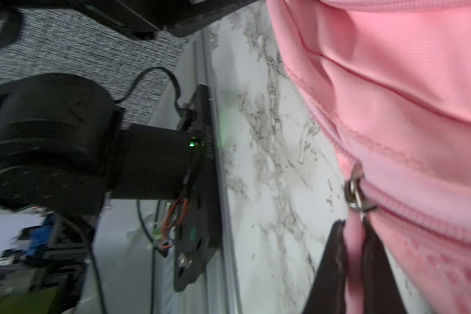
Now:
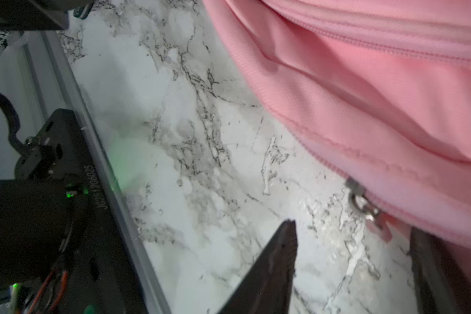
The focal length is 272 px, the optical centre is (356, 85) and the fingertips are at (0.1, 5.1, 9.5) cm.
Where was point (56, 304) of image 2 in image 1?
[180, 221]
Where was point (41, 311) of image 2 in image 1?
[174, 224]
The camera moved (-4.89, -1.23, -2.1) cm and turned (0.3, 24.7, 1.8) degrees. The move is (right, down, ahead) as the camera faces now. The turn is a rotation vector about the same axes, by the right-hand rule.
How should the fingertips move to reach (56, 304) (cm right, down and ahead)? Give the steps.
In image 1: (180, 221)
Lens distortion: small
With the camera's turn undone = (180, 221) rotated by (-0.3, -24.7, -1.8) degrees = (-65, 311)
Shift in x = -65 − 56 = -121 px
Pixels from centre = -65 − 356 = -421 px
Depth = (focal length × move right − pixels from centre × move ahead) / shift = (272 × (-4.89) − (-421) × (-2.1)) / (-121) = (-1330.08 − 884.1) / (-121) = -2214.18 / (-121) = 18.3 cm
Right of the camera ≈ -20.2 cm
Down from the camera ≈ 13.8 cm
Offset = (right, down, depth) − fingertips = (-20.2, 13.8, 18.3) − (0.1, 5.1, 9.5) = (-20.3, 8.7, 8.8) cm
Between the fingers? no
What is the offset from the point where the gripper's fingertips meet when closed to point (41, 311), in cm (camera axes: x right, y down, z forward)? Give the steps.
In image 1: (174, 224)
Lens distortion: small
With the camera's turn undone = (174, 224) rotated by (-0.3, -24.7, -1.8) degrees = (-80, 319)
Shift in x = -80 − 41 = -121 px
Pixels from centre = -80 − 356 = -436 px
Depth = (focal length × move right − pixels from centre × move ahead) / shift = (272 × (-4.89) − (-436) × (-2.1)) / (-121) = (-1330.08 − 915.6) / (-121) = -2245.68 / (-121) = 18.6 cm
Right of the camera ≈ -21.6 cm
Down from the camera ≈ 14.5 cm
Offset = (right, down, depth) − fingertips = (-21.6, 14.5, 18.6) − (0.1, 5.1, 9.5) = (-21.7, 9.4, 9.1) cm
Between the fingers? no
